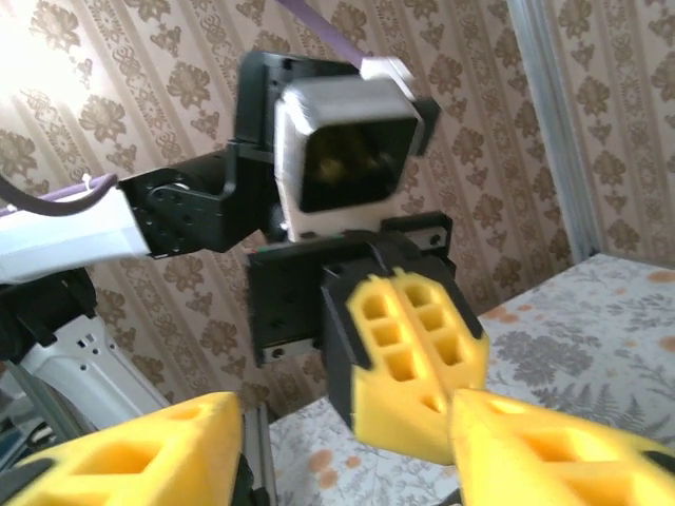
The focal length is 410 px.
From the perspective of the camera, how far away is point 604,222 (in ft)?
2.685

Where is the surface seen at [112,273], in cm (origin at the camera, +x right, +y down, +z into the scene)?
(-37.5, 3.4, 67.2)

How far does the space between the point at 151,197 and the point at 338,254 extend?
157 mm

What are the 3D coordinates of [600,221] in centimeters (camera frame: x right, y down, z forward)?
(52.6, -6.2, 82.6)

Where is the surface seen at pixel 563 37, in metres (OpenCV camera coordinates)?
(0.394, -0.381, 0.720)

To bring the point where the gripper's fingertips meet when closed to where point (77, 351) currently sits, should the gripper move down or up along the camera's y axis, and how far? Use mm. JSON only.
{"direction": "down", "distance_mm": 58}

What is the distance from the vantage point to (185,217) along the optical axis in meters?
0.258

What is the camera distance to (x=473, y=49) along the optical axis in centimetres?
74.9

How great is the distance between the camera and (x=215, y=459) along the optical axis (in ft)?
0.267

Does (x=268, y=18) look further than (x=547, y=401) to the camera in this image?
Yes

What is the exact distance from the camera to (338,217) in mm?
185

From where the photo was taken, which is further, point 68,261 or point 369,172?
point 68,261

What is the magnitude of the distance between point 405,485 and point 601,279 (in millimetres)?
502

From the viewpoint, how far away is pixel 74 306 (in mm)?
398

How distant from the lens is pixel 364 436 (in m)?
0.140

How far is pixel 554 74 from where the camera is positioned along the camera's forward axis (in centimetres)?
75.9

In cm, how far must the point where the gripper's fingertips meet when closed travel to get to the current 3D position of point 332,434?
57.9

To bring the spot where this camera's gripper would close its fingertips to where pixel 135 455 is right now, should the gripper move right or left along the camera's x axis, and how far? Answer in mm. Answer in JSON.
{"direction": "left", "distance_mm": 38}

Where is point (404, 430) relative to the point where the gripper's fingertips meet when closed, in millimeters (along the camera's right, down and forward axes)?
(19, 20, 35)

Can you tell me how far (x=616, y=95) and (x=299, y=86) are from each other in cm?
74.5

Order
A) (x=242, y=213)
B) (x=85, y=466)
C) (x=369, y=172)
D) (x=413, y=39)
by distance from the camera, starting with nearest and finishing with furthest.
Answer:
(x=85, y=466), (x=369, y=172), (x=242, y=213), (x=413, y=39)

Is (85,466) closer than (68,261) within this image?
Yes

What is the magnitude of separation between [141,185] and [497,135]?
70.4 centimetres

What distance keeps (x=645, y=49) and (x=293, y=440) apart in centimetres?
79.4

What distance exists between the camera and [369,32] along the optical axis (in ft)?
2.302

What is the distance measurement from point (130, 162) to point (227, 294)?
266 mm

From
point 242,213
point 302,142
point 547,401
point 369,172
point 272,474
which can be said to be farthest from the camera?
point 272,474
